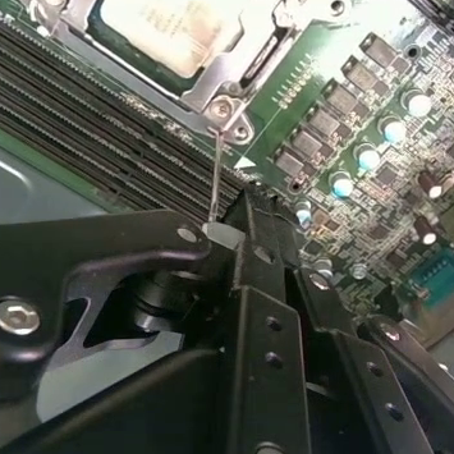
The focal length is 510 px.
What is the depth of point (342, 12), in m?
0.17
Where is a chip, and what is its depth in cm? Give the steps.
Location: (375, 47)
Opposite edges: (365, 40), (392, 62)
Size in the image = √((392 - 365)² + (62 - 40)²) = 35 px
True size ≈ 1.2 cm
Distance from the camera = focal length × true size / size in the image = 510 × 1.2 / 35 = 17.5 cm
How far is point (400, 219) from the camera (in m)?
0.22
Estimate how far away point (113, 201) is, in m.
0.22
